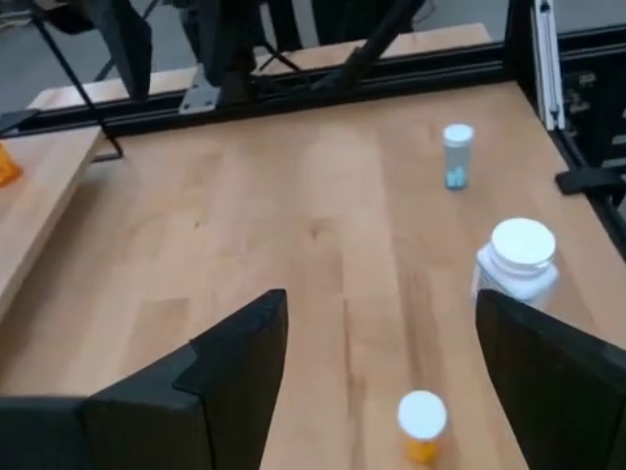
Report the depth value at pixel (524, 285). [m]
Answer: ~0.261 m
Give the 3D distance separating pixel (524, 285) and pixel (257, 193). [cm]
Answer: ~29.4 cm
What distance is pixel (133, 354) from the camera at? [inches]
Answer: ~14.2 in
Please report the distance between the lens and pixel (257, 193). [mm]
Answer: ~467 mm
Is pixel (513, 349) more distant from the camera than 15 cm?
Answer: No
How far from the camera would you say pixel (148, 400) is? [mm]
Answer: ~59 mm
